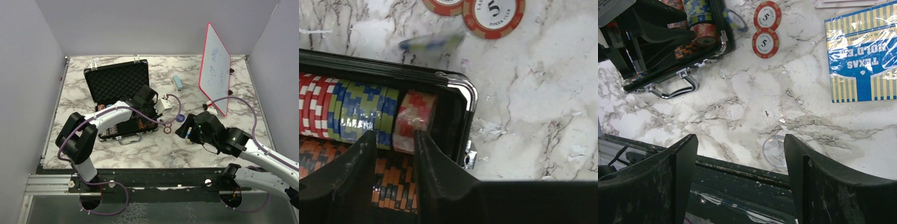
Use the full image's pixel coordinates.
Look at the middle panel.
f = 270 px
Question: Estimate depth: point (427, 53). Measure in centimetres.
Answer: about 18.5 cm

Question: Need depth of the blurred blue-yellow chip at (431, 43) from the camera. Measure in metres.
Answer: about 0.183 m

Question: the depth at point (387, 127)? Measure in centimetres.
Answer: about 15.1 cm

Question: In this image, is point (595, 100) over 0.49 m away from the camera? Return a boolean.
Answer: false

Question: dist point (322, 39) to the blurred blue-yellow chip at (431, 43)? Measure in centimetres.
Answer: about 7.6 cm

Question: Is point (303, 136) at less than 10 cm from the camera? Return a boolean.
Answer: false

